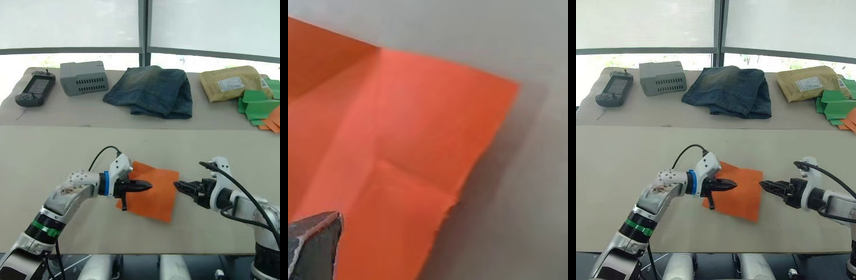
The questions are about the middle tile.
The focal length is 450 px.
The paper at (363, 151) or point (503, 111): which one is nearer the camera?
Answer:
point (503, 111)
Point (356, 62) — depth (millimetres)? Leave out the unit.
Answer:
172
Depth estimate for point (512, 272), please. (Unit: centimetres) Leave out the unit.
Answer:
10.9
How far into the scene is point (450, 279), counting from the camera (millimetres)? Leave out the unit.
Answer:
116
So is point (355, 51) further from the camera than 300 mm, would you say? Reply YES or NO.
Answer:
NO
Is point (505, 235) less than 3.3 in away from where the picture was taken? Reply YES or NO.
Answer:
NO
